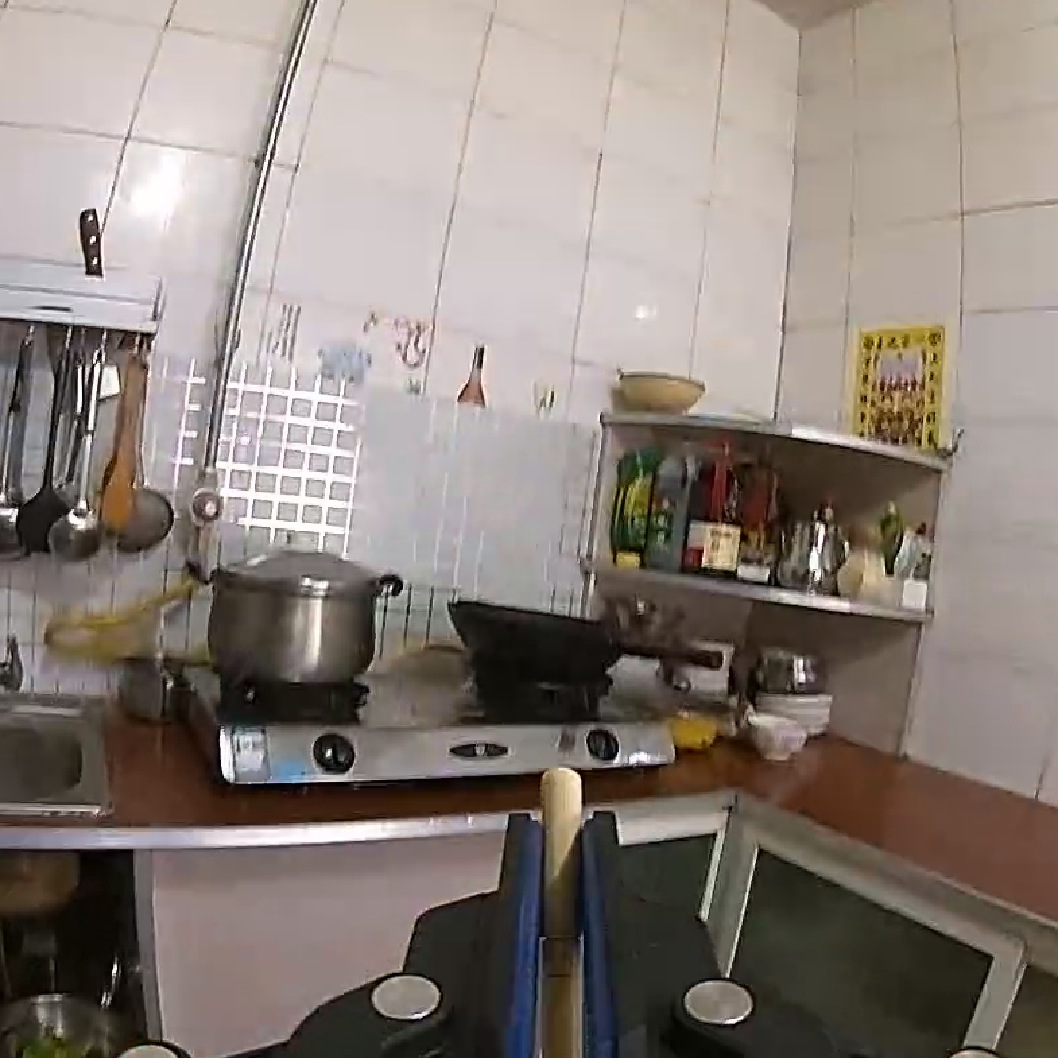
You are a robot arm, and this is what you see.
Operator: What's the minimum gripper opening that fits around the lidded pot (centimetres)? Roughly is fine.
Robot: 24 cm.
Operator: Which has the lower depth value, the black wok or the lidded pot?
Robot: The lidded pot.
